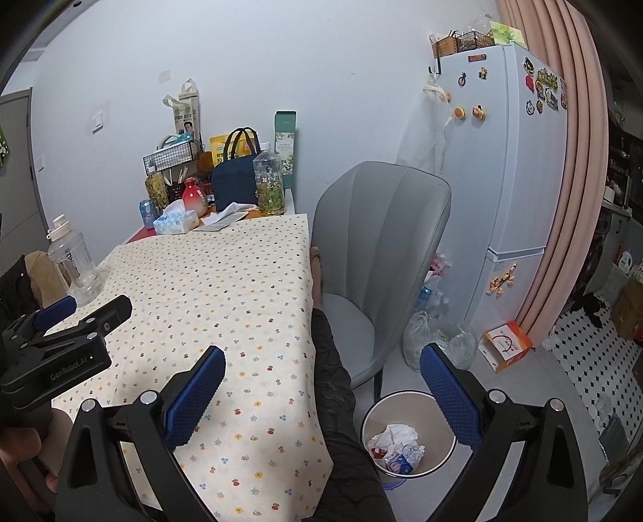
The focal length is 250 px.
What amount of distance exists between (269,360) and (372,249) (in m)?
0.52

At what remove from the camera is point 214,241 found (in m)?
0.63

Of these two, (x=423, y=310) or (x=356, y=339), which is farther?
(x=423, y=310)

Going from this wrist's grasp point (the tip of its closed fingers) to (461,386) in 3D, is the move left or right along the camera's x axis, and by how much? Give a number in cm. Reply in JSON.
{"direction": "right", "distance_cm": 5.0}

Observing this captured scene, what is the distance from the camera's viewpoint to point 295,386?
0.28 meters

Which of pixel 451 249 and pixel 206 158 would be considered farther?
pixel 451 249

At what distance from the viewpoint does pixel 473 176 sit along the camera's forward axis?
83.7cm

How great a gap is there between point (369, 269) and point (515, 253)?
27.58 inches

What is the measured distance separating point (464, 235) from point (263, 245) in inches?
35.58

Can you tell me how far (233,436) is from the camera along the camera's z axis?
0.714 feet

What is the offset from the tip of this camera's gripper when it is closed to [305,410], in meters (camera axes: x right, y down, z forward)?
(-0.019, 0.122, 0.128)

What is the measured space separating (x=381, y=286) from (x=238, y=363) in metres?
0.49

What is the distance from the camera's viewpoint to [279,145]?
0.96 metres

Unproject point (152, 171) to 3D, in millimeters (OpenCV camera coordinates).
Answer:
(-704, -433, 787)

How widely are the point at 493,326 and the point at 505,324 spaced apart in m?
0.11

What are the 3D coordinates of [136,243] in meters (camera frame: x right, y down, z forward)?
(-0.637, -0.109, 0.675)

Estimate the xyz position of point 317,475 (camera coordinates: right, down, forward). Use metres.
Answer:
(-0.004, 0.220, 0.205)

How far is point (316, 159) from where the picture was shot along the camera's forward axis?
1.08 meters

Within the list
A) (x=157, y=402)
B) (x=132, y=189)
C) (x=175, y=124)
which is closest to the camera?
(x=157, y=402)

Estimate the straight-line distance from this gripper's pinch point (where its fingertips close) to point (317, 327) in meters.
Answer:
0.53

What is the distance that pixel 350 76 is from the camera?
86.0 centimetres

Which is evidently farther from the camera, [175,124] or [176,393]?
[175,124]

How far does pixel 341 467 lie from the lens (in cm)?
26.9

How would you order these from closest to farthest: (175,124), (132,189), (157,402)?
1. (157,402)
2. (175,124)
3. (132,189)

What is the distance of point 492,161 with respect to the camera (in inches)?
27.87

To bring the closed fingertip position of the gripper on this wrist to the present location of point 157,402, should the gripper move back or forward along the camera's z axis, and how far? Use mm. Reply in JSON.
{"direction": "back", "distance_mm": 69}

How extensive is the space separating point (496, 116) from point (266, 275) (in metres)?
0.97
